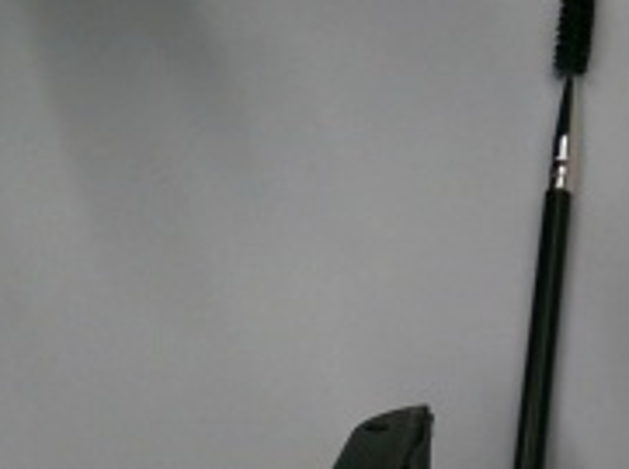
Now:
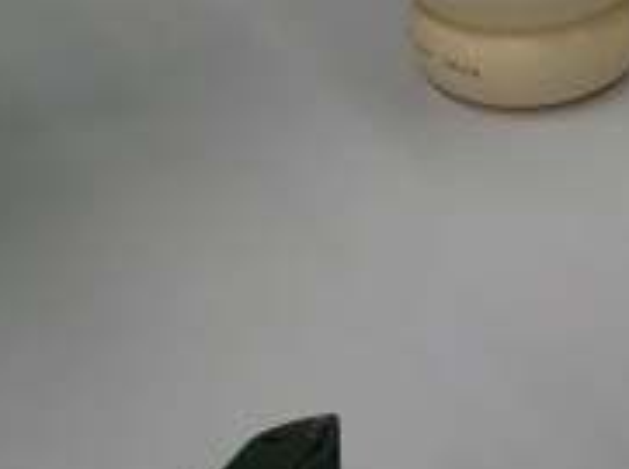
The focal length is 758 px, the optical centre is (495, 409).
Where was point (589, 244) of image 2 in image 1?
out of view
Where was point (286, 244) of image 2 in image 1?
[596, 270]
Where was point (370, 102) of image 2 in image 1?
out of view
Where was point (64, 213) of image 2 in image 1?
[210, 82]
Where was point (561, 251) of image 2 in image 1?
out of view
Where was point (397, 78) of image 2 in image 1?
out of view
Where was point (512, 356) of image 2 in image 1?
out of view
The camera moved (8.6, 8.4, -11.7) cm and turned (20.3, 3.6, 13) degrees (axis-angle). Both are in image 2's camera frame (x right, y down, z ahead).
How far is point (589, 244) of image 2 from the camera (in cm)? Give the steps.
Same point in image 1: out of view, so can't triangulate
Depth by eye ~ 26.0 cm
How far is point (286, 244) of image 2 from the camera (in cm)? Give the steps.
Same point in image 1: (596, 270)
Lens distortion: small
Without the rotation = (596, 270) rotated by (-20.3, -3.6, -13) degrees = (544, 526)
Disparity in y = 526 - 244 = 282 px
Pixels from centre = 526 - 409 = 117 px
Depth = (focal length * move down - pixels from centre * move ahead) / disparity = (758 * 8.4 - 117 * (-11.7)) / 282 = (6367.2 - (-1368.9)) / 282 = 7736.1 / 282 = 27.4 cm
